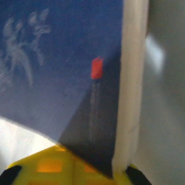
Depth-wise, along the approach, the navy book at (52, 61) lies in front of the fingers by 0.012 metres.
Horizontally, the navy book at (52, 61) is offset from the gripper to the left.
